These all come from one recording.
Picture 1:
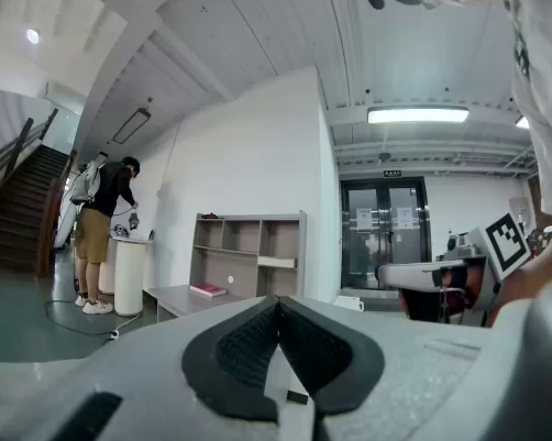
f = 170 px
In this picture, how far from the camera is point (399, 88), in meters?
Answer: Around 1.33 metres
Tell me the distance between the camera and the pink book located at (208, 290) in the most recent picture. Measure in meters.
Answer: Around 1.12 metres
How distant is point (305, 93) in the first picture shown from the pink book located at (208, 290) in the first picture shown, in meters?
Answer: Around 1.84 metres
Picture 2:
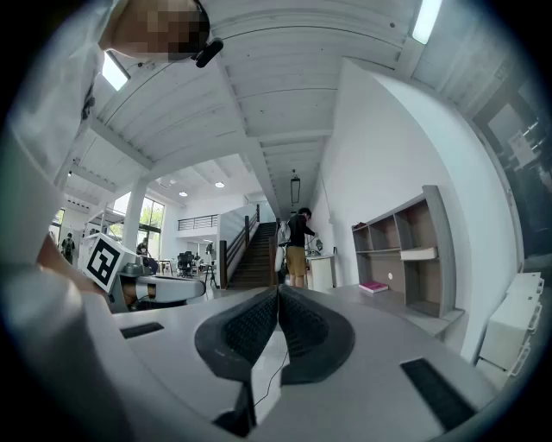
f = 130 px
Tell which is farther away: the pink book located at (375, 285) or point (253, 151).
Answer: Point (253, 151)
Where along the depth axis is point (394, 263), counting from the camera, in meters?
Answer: Around 0.77 metres
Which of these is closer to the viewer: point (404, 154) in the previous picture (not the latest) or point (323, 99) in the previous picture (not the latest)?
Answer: Point (323, 99) in the previous picture (not the latest)
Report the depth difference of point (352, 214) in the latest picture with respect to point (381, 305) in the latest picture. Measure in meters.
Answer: Around 0.88 metres
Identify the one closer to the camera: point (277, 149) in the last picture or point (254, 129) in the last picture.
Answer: Point (254, 129) in the last picture
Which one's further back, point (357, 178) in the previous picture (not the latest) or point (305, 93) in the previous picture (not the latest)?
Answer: Point (357, 178) in the previous picture (not the latest)
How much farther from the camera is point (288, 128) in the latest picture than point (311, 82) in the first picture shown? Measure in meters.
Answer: 0.39 metres
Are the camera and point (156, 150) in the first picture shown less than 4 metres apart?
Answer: Yep
